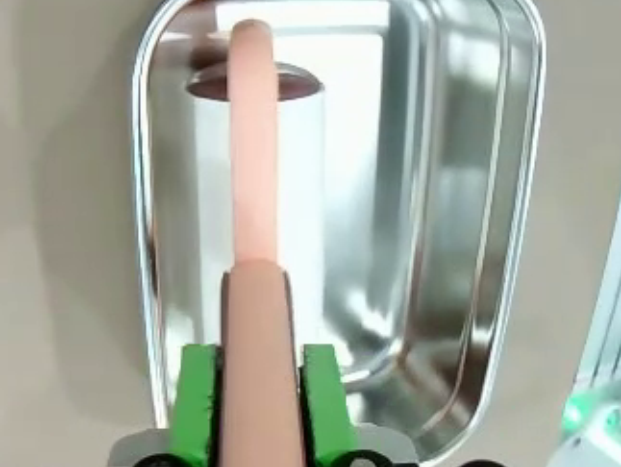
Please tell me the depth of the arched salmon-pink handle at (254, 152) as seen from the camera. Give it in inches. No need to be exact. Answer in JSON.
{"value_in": 6}
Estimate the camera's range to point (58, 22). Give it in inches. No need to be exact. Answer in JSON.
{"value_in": 8}
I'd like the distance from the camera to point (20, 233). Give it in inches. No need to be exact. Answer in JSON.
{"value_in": 9}
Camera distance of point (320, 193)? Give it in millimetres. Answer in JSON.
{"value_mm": 194}
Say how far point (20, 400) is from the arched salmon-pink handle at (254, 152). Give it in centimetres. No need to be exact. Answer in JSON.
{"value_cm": 15}
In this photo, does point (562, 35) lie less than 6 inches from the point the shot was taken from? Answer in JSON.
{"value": false}
